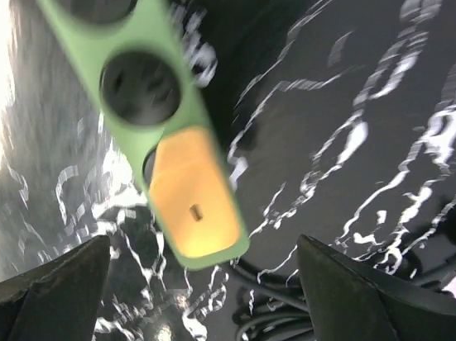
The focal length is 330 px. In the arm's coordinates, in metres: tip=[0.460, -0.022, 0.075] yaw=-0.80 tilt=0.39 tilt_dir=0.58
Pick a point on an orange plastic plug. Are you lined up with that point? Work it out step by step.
Orange plastic plug: pixel (189, 205)
Going straight down, the gripper lands at: (202, 242)
Offset right in the image ≈ -0.005 m
Offset up in the image ≈ 0.025 m
Image right, in the arm's axes = (cos(yaw), sin(yaw)) = (cos(-0.80), sin(-0.80)) = (0.697, -0.717)
Image up, in the arm's axes = (-sin(yaw), cos(yaw)) = (0.717, 0.697)
Move = offset right × image right + offset up × image up = -0.005 × (0.697, -0.717) + 0.025 × (0.717, 0.697) = (0.014, 0.021) m
Goal = tip + move = (0.460, -0.022) + (0.014, 0.021) = (0.474, -0.001) m
Distance to move = √(0.014² + 0.021²) = 0.025 m
Lined up (within 0.02 m)? 0.025 ≥ 0.02, so no
